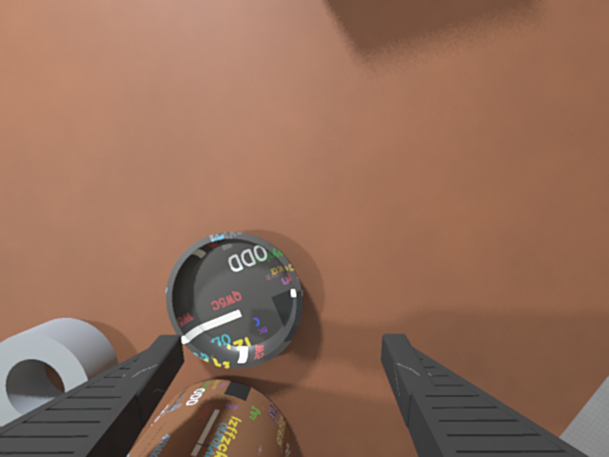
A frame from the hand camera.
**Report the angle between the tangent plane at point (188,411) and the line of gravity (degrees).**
0

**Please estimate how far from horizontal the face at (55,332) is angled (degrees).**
90

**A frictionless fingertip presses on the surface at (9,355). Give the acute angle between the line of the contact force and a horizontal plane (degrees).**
90

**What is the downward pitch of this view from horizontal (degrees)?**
84

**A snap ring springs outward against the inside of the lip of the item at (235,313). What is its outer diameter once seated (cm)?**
6

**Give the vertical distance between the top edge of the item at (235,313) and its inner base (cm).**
1

